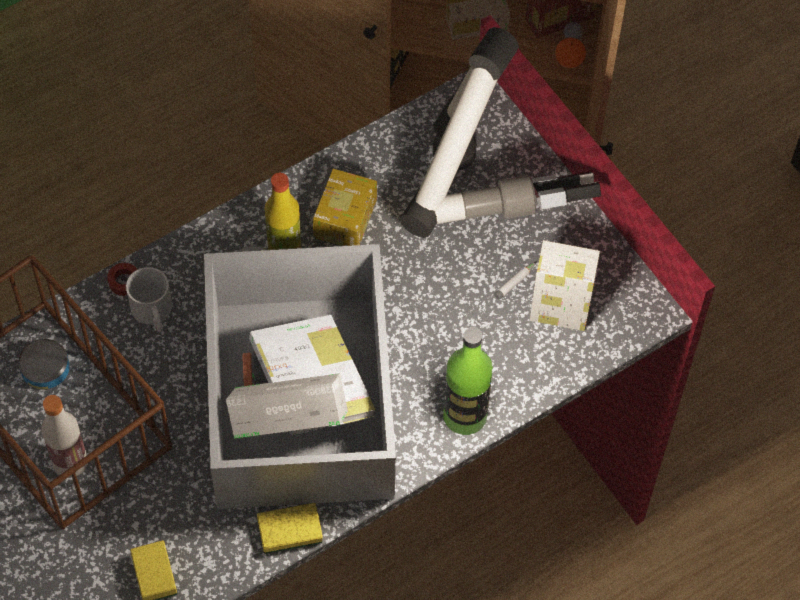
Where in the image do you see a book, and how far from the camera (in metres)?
(312, 359), 3.544 metres

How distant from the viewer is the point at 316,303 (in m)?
3.713

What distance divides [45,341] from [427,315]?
67.1cm

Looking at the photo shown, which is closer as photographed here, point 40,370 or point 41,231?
point 40,370

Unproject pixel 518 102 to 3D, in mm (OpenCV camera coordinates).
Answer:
(221, -369, 3905)

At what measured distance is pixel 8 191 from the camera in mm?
4905

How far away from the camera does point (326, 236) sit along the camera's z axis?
3.760m

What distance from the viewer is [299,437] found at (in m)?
3.589

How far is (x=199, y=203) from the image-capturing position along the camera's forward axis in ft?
16.065

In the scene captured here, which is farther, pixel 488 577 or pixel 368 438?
pixel 488 577

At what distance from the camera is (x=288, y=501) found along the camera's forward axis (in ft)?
11.545

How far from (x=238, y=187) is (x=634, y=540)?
1.252 m

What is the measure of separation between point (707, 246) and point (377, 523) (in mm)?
1033

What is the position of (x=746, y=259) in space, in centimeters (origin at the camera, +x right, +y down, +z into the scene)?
(80.3, -9.4, 484.4)

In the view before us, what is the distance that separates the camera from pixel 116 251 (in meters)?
4.832

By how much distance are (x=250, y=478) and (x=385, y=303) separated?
1.528 ft

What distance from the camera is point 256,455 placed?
357.2 centimetres
